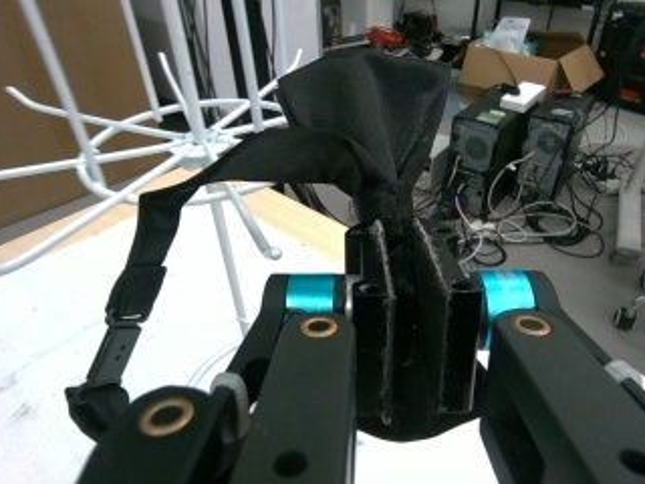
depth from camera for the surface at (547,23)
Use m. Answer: Depth: 2.573 m.
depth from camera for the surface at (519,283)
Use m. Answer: Depth: 0.084 m.
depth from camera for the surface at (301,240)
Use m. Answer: Depth: 0.479 m.
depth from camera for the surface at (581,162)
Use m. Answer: Depth: 1.779 m.
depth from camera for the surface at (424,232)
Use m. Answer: Depth: 0.095 m.
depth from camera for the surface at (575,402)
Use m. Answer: Depth: 0.052 m.
